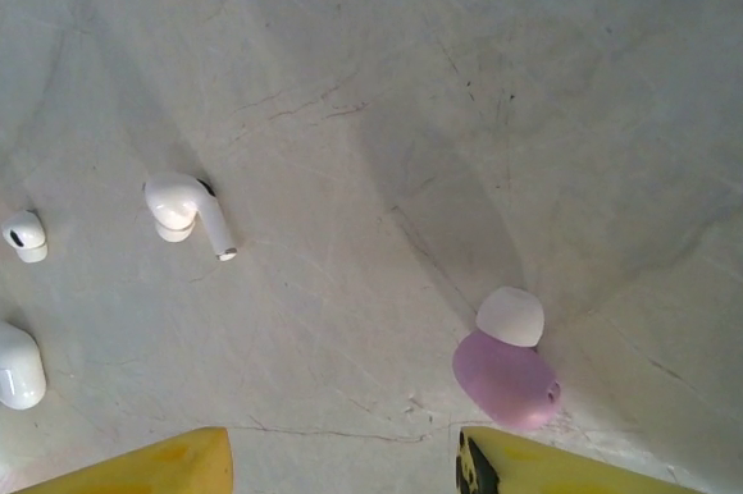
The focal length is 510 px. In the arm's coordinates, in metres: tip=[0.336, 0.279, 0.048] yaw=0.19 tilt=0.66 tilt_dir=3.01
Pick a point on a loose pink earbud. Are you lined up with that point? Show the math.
Loose pink earbud: at (505, 378)
Going straight down, the gripper lands at: (429, 379)
Offset right in the image ≈ 0.022 m
Offset up in the image ≈ 0.013 m
Image right, in the arm's axes = (cos(yaw), sin(yaw)) = (cos(0.19), sin(0.19)) = (0.982, 0.189)
Image up, in the arm's axes = (-sin(yaw), cos(yaw)) = (-0.189, 0.982)
Move = offset right · image right + offset up · image up = 0.022 · (0.982, 0.189) + 0.013 · (-0.189, 0.982) = (0.019, 0.017) m
New position = tip + move = (0.336, 0.279) + (0.019, 0.017) = (0.355, 0.296) m
Distance to move = √(0.019² + 0.017²) = 0.025 m
Lined up (within 0.02 m)? 0.025 ≥ 0.02, so no
